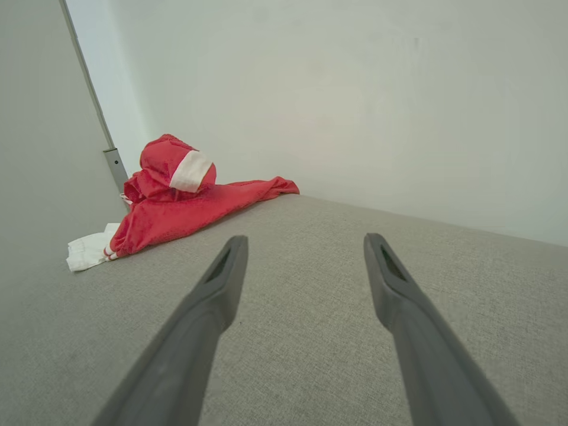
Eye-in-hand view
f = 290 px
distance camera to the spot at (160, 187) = 0.453 m
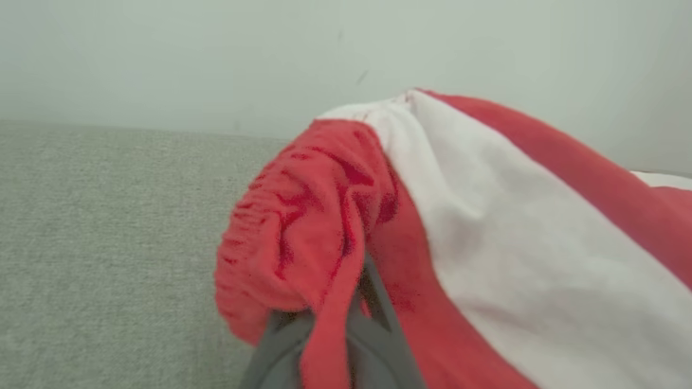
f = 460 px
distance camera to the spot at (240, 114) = 0.466 m
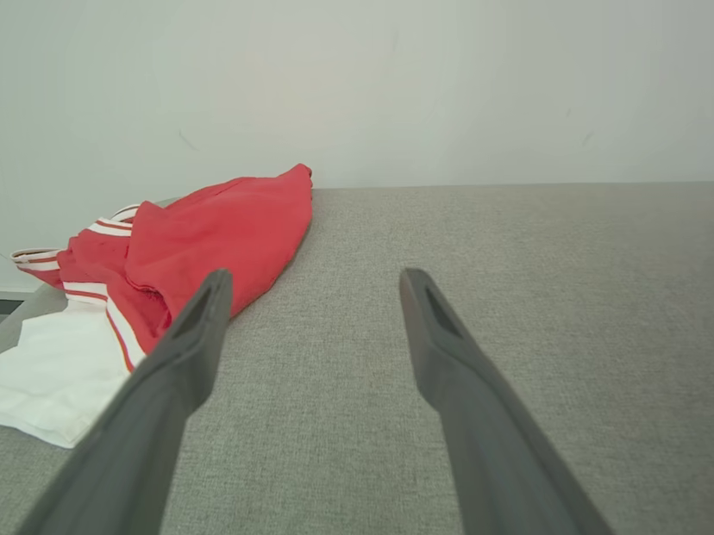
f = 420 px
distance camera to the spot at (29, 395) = 0.224 m
